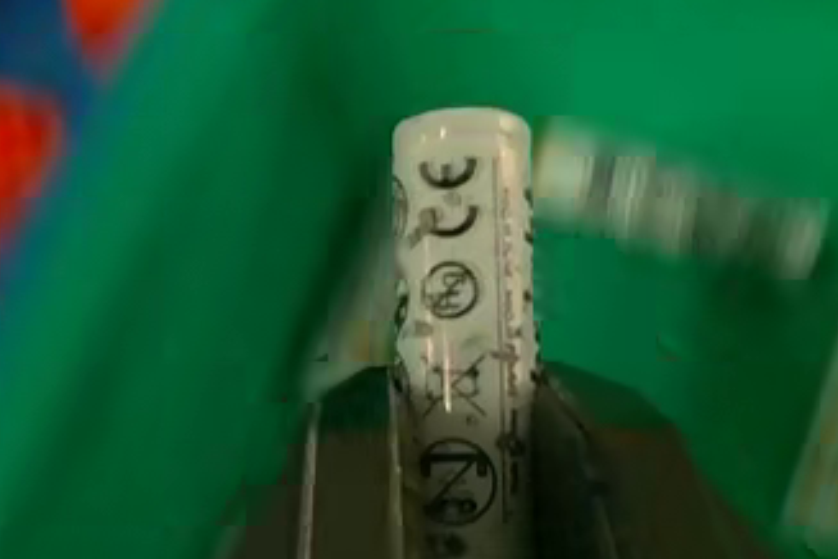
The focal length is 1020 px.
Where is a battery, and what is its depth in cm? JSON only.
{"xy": [462, 198], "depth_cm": 9.8}
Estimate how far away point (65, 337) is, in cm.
11.4
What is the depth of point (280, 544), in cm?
6.9
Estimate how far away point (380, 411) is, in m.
0.083
